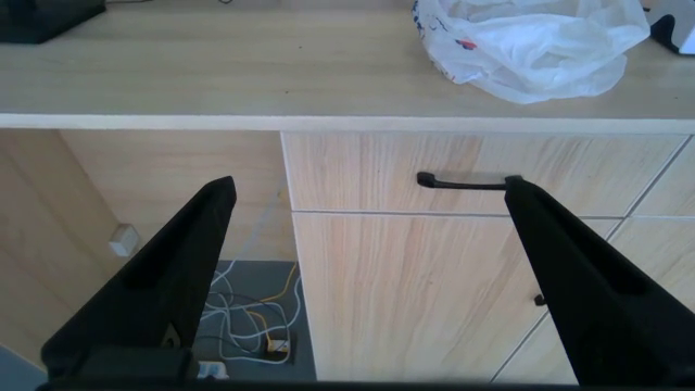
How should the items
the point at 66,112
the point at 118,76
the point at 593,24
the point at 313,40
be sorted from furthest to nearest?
1. the point at 313,40
2. the point at 118,76
3. the point at 66,112
4. the point at 593,24

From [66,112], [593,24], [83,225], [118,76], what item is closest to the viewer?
[593,24]

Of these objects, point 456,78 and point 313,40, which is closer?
point 456,78

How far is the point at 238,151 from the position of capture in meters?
0.982

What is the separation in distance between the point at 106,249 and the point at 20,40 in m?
0.824

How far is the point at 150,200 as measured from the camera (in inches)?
44.48

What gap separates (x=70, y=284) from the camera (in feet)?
3.417

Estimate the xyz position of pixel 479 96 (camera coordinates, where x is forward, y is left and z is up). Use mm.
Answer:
(399, -146, 119)

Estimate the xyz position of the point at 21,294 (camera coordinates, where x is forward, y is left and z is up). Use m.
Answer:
(0.901, 0.823, -0.230)

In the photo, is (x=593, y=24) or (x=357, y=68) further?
(x=357, y=68)

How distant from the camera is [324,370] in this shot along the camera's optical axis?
0.860m

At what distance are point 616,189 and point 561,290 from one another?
1.428 ft

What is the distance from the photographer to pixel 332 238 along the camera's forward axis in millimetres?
507

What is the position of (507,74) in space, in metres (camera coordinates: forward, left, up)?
(0.369, -0.165, 0.133)

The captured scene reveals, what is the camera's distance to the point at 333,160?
40.9 centimetres

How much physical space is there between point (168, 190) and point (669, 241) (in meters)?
1.168

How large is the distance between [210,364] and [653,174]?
113.6cm

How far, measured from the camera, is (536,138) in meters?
0.387

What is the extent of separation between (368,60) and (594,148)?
0.934ft

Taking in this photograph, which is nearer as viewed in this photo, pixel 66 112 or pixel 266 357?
pixel 66 112

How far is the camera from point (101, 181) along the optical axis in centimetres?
107.7

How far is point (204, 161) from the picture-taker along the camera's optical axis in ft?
3.310

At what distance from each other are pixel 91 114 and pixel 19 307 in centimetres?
84.5
